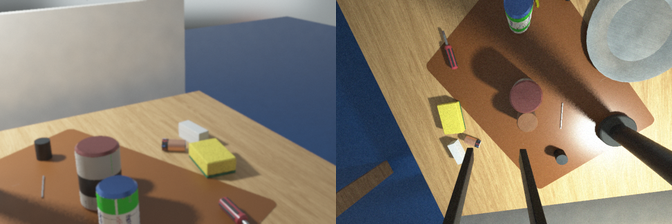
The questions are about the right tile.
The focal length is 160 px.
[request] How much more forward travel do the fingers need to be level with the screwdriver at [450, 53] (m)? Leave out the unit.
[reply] 0.35
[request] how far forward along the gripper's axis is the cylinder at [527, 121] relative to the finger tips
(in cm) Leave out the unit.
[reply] 25
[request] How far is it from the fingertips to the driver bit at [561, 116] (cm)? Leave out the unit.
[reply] 37
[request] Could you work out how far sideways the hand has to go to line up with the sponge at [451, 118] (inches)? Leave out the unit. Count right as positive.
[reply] -5
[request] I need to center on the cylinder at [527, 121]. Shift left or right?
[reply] right
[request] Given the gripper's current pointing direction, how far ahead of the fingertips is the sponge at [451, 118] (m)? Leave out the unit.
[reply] 0.32
